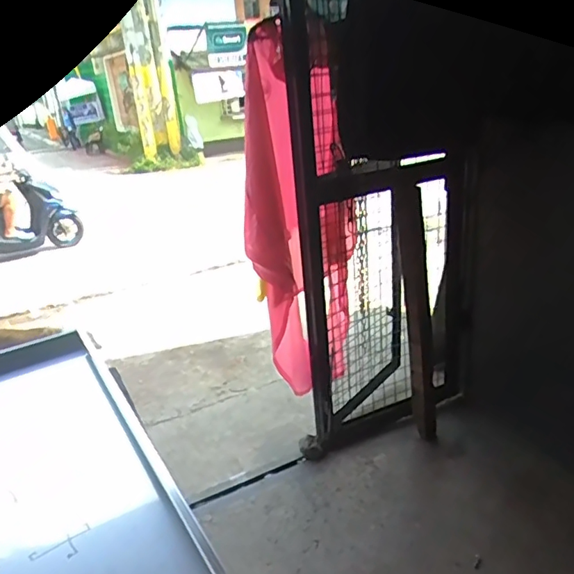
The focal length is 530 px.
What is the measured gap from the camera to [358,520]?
178.4cm

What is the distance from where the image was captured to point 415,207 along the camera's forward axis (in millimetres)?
1977

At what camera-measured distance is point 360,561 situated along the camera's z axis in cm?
165.3

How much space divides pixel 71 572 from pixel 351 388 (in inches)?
62.10

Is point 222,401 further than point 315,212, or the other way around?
point 222,401

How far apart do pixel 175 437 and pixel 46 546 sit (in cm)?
156.5

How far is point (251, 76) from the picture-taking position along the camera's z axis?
162.2cm

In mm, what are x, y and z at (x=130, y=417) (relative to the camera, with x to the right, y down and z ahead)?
(-298, 250, 1009)

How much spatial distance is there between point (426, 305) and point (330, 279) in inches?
15.41

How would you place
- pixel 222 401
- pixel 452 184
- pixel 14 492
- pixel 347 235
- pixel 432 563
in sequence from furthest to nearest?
pixel 222 401 > pixel 452 184 > pixel 347 235 > pixel 432 563 > pixel 14 492

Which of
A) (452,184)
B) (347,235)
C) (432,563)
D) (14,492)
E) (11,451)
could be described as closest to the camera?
(14,492)

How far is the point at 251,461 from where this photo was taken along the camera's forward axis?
7.113ft

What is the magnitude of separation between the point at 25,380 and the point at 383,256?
4.475 ft

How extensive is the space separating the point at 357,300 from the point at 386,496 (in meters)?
0.713

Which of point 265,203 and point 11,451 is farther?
point 265,203

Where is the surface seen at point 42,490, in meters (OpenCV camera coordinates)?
(-0.420, 0.350, 0.910)

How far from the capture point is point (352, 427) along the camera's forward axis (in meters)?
2.114

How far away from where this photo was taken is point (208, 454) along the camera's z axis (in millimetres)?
2126

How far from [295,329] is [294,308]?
3.52 inches

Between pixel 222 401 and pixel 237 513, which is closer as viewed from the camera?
pixel 237 513

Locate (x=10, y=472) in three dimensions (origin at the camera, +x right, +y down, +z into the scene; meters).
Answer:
(-0.514, 0.344, 0.982)

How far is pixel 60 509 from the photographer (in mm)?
866

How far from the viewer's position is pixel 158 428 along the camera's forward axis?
2.508 meters
